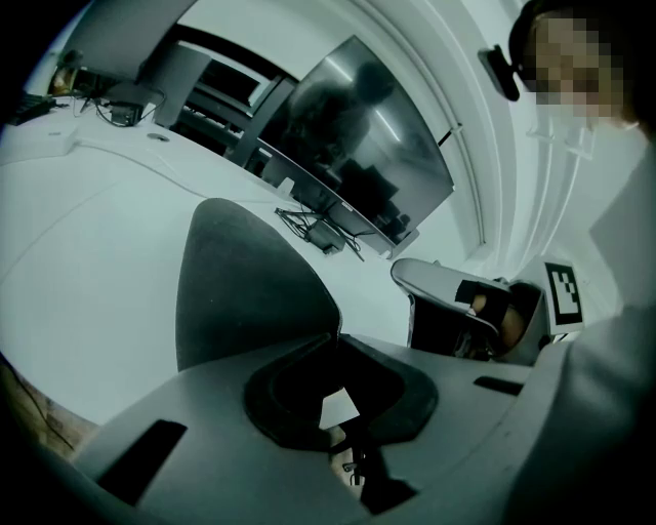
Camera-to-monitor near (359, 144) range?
33.3 centimeters
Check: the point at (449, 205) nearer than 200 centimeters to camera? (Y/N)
Y
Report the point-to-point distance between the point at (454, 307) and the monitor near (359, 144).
40.7 centimeters
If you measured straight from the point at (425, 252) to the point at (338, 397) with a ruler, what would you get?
157.4 centimeters
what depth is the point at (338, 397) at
13.3 centimeters
